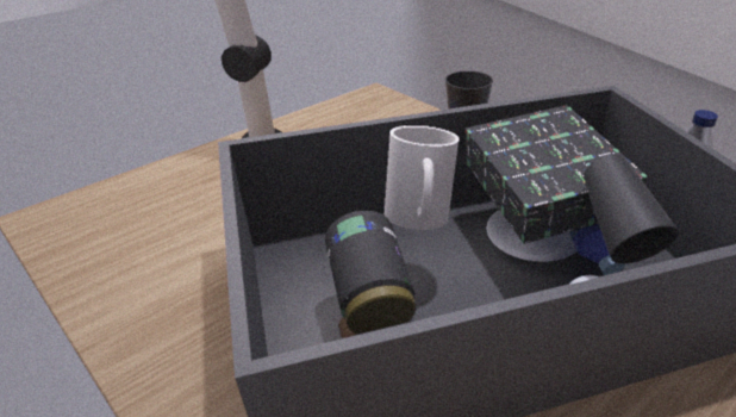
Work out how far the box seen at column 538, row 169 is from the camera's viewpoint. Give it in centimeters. 68.3
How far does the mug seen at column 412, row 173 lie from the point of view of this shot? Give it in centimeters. 62.6
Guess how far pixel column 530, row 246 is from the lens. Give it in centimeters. 78.3
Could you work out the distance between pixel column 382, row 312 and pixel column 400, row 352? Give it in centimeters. 13.7
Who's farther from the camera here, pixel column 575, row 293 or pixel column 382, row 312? pixel column 382, row 312
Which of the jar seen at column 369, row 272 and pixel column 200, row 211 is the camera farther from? pixel column 200, row 211
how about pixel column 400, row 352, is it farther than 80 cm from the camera No.
